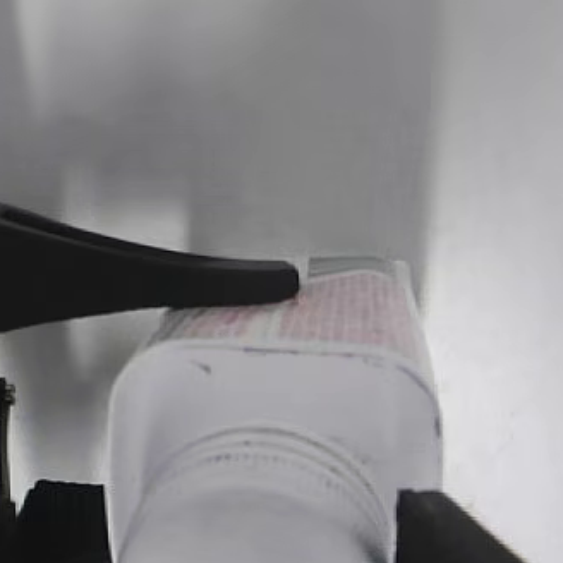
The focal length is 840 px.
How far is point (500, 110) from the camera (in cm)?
20.1
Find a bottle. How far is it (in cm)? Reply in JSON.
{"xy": [270, 428], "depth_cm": 13.0}
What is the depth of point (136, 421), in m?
0.142
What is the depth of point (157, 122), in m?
0.216
